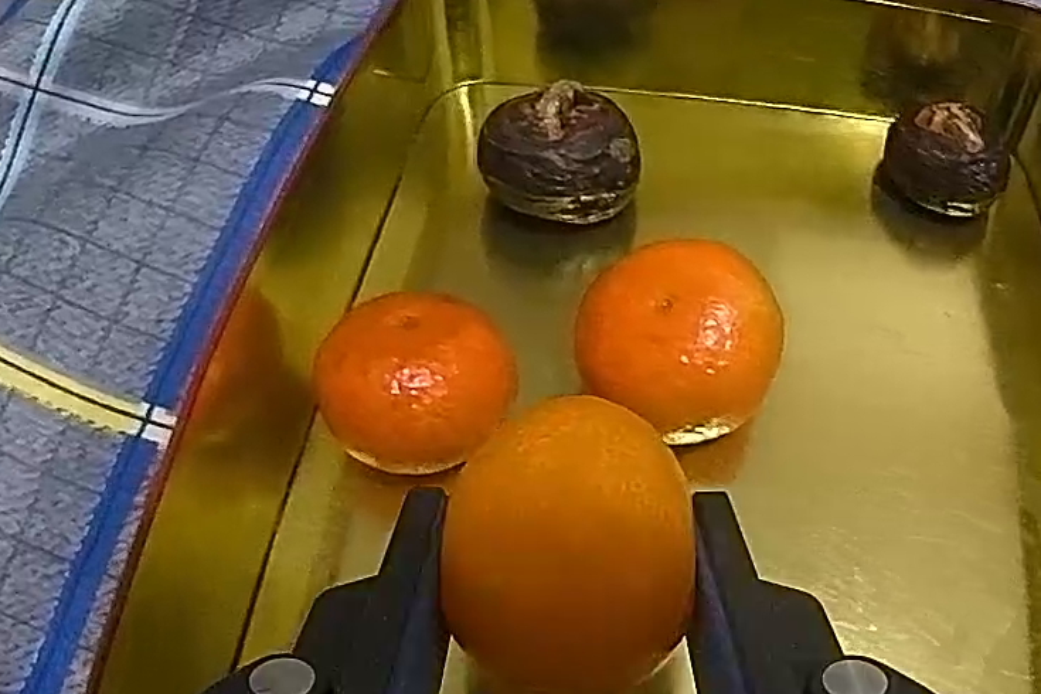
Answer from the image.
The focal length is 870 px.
Would the orange at (571, 520) make it through a 2 cm-wide passage?
[A] No [B] Yes
A

Check whether the dark brown fruit at (555, 156) measures more than 6.1 cm from side to side.
[A] Yes [B] No
B

How far from the camera would you say the orange at (571, 520) is?
[A] 9.8 cm [B] 5.9 cm
A

Estimate the camera's range to the dark brown fruit at (555, 156).
[A] 19.7 cm [B] 37.1 cm
A

